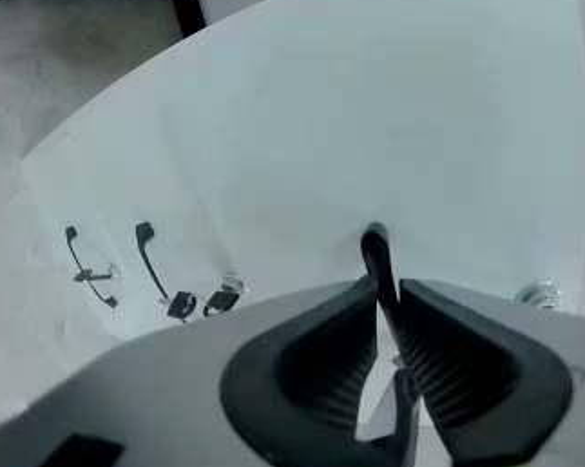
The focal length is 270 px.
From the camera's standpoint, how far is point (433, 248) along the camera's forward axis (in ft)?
0.34

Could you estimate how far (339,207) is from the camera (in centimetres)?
11.1

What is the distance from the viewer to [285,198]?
0.12 m

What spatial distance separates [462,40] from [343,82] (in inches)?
1.75

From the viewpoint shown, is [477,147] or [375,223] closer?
[477,147]

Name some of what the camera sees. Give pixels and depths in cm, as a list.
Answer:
- thin black bar [375, 259]: 11.6 cm

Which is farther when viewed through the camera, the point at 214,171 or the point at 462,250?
the point at 214,171

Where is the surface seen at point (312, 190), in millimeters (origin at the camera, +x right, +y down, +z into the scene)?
(8, -17, 112)

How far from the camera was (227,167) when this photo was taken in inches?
5.07

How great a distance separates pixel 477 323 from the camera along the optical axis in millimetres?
68

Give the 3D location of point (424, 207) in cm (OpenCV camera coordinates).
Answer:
(4.9, -0.8, 9.5)

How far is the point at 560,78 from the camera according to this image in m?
0.05

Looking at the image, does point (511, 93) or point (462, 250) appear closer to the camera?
point (511, 93)

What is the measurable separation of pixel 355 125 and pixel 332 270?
0.07 m

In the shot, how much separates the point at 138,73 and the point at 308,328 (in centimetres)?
16.7

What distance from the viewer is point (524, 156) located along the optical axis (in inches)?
2.75

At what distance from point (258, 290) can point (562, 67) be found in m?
0.17

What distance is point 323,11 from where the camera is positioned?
0.243 feet
